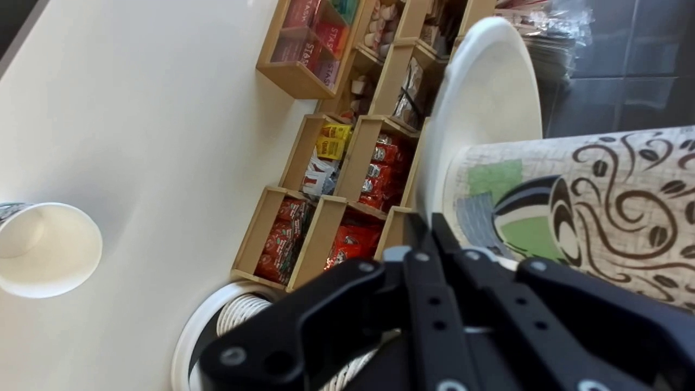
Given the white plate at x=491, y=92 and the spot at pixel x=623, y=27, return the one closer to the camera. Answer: white plate at x=491, y=92
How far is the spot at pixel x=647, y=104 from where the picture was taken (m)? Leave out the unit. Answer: 0.682
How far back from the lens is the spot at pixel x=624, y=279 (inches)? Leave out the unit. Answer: 5.6
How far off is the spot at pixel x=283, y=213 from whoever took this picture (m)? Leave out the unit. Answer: 0.687
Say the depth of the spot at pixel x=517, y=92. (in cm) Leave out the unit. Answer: 20.3
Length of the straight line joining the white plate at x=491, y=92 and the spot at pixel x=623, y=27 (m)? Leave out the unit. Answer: 0.747
